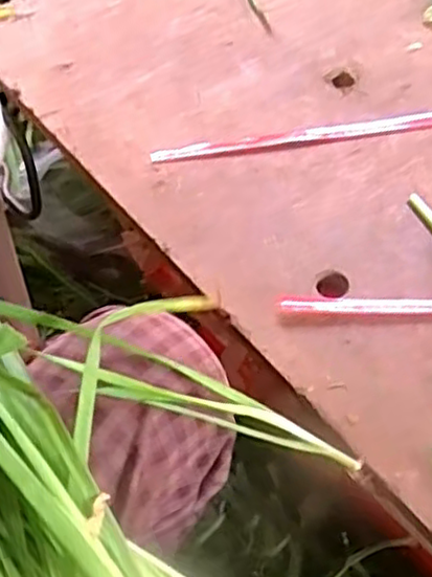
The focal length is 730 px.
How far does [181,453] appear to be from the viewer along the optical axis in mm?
364

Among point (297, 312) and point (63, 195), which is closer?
point (297, 312)

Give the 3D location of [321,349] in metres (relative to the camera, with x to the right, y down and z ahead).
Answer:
(0.065, 0.038, 0.450)

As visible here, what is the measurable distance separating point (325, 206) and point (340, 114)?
0.087 metres

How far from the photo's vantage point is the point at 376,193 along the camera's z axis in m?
0.521

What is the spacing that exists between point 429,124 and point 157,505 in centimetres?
35.2

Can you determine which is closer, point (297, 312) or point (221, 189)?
point (297, 312)

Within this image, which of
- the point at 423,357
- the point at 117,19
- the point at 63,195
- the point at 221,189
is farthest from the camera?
the point at 63,195

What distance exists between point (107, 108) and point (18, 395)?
32.2cm

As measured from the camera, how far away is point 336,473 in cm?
65.6

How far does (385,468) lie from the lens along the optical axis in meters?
0.409

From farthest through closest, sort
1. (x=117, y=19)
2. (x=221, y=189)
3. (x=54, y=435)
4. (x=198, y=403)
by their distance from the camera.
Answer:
(x=117, y=19)
(x=221, y=189)
(x=198, y=403)
(x=54, y=435)

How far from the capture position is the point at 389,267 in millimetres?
489

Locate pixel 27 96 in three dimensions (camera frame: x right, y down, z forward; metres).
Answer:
(-0.141, -0.141, 0.568)

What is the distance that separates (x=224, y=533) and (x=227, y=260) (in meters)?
0.295

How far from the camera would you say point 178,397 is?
1.173ft

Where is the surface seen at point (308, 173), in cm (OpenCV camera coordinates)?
(6.5, -7.9, 53.0)

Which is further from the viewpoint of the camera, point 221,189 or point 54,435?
point 221,189

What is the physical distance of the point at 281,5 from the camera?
0.633m

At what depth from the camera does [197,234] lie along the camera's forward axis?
49.9cm

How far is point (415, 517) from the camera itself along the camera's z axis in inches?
15.50

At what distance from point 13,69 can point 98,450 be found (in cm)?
35.6

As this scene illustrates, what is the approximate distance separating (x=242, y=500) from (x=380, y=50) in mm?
404
